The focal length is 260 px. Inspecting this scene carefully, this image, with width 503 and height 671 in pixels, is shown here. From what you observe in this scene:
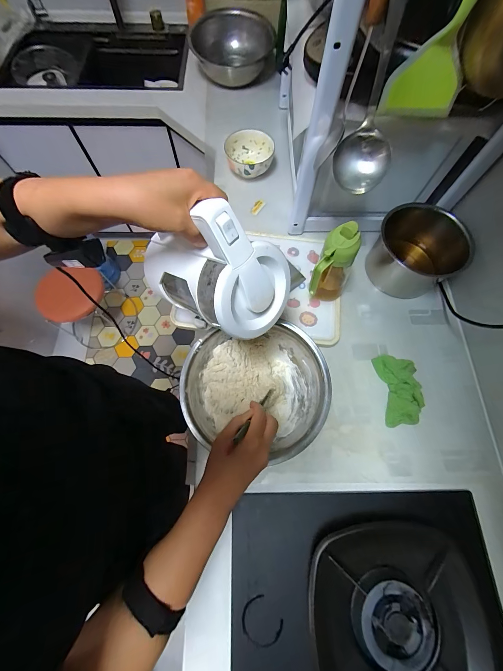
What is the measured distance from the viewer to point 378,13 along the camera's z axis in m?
0.340

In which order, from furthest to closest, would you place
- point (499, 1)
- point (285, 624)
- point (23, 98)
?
point (23, 98) → point (285, 624) → point (499, 1)

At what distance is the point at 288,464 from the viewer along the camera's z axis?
516 mm

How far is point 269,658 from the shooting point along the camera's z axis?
0.415 meters

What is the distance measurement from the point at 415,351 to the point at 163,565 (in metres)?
0.617

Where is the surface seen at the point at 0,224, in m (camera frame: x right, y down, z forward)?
(-0.259, -0.115, 0.272)

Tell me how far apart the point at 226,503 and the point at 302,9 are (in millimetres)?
1068

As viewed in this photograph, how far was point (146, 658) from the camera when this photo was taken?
249 millimetres

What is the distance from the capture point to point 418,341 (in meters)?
0.619

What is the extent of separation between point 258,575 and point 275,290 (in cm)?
48.3

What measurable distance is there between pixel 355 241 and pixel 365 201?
0.262 m

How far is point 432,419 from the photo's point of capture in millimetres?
559

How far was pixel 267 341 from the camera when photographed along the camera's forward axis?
570 mm

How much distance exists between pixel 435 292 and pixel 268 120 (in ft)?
2.671

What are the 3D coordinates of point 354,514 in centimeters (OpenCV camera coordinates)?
(18.8, 32.6, 48.0)

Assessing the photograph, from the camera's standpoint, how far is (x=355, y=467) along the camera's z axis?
514 millimetres

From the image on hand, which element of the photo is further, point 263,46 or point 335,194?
point 263,46

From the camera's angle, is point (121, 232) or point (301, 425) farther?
point (121, 232)

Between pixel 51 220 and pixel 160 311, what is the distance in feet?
3.979

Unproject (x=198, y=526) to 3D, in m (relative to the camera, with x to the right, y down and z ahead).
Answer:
(-0.061, 0.218, 0.302)

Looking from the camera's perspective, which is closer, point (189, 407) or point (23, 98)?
point (189, 407)

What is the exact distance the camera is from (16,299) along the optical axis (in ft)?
3.450

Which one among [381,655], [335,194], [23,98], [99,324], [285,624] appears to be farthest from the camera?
[99,324]
